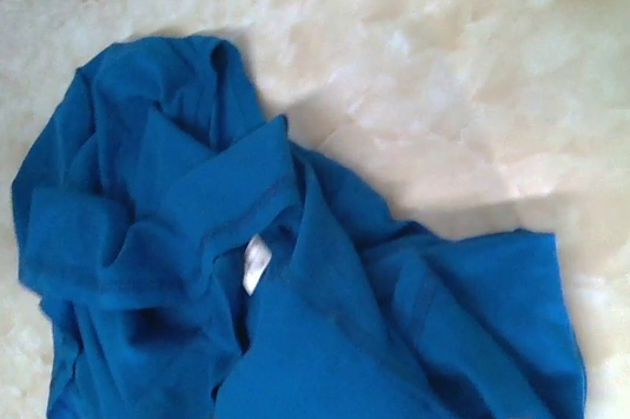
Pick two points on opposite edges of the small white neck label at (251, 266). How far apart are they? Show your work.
True size ≈ 2.9 cm
Opposite edges: (242, 285), (264, 241)
Size in the image = √((264 - 242)² + (285 - 241)²) = 49 px
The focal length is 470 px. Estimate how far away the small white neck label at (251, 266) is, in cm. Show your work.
Distance from the camera = focal length × true size / size in the image = 470 × 2.9 / 49 = 27.8 cm
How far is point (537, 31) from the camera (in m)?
0.228
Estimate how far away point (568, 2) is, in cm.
22.2
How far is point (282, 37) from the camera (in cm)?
30.9
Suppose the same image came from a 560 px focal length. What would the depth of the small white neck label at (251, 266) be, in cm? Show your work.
Distance from the camera = focal length × true size / size in the image = 560 × 2.9 / 49 = 33.1 cm
